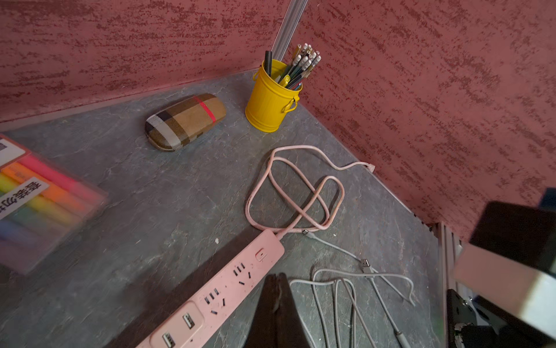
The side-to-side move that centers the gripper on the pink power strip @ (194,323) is 7.3cm to the left.
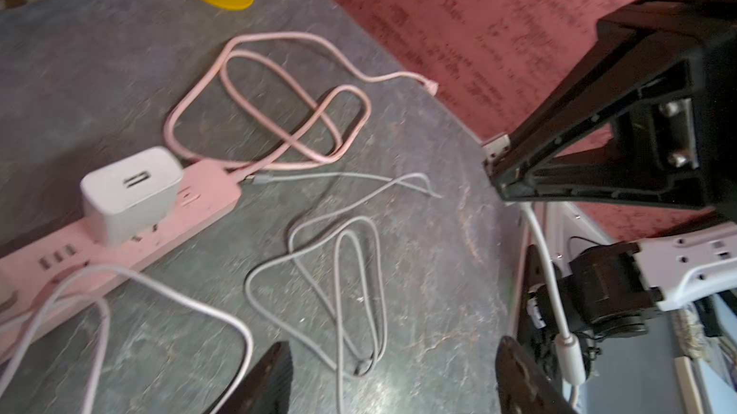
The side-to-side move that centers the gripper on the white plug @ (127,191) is 15.3cm to the left.
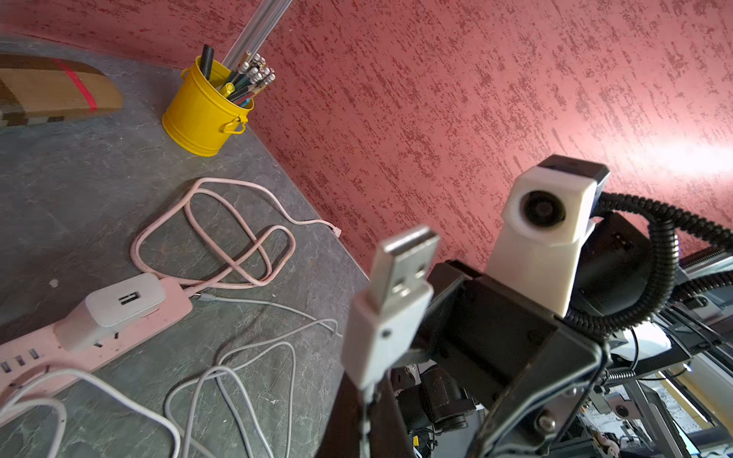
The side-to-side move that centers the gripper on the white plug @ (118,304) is 17.9cm to the left.
